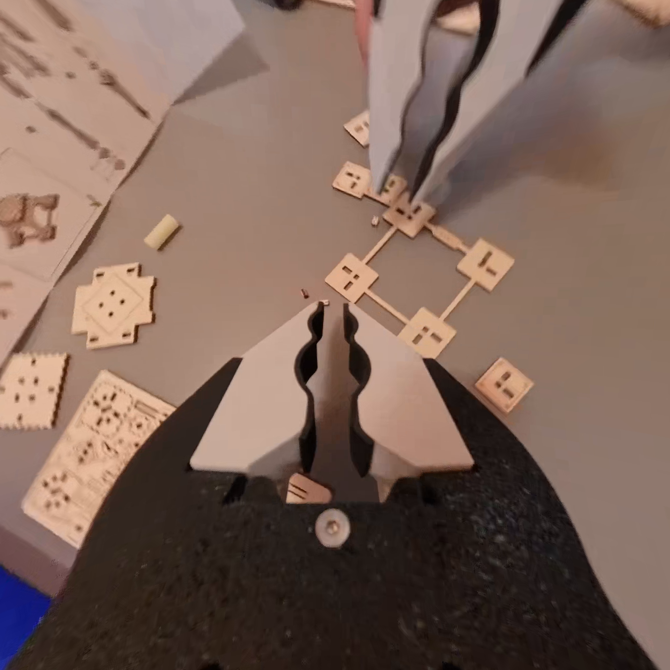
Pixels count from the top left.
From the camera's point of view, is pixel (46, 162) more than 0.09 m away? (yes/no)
yes
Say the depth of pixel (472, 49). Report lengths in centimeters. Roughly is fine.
Estimated at 22 cm.
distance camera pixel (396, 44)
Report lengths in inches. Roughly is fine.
4 in or so.
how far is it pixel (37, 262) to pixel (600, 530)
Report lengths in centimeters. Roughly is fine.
Best guess: 37 cm.
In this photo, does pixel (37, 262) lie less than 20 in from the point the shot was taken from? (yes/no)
yes
